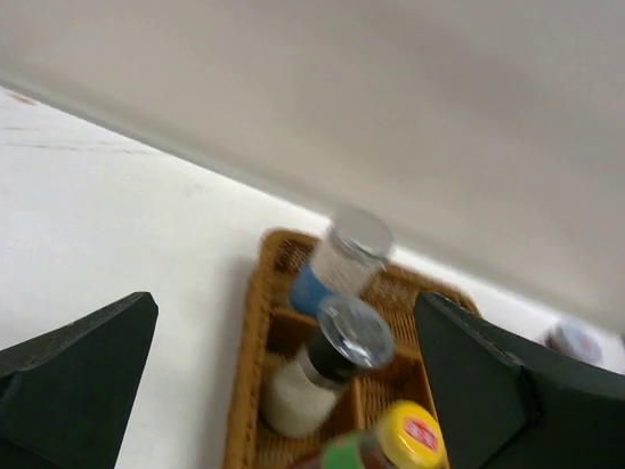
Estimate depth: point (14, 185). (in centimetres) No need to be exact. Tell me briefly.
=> 46 cm, roughly.
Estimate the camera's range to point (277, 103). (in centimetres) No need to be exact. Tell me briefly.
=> Close to 59 cm.
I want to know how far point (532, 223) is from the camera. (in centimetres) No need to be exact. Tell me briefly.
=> Looks like 70 cm.
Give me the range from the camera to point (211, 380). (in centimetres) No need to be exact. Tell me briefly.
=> Somewhere near 40 cm.
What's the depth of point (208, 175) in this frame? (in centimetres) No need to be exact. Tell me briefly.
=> It's roughly 62 cm from the lens.
